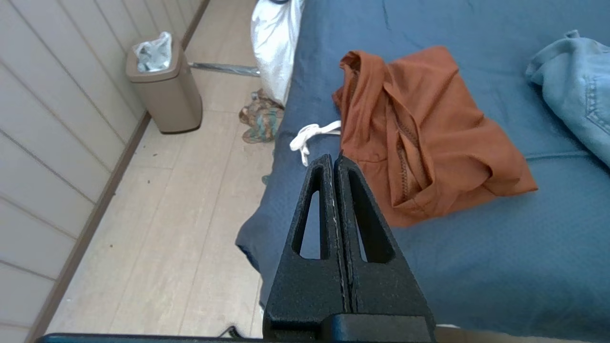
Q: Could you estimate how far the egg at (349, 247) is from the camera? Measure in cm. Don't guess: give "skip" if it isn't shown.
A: skip
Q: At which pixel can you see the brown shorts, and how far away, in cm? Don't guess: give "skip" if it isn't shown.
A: (428, 138), 40.4 cm
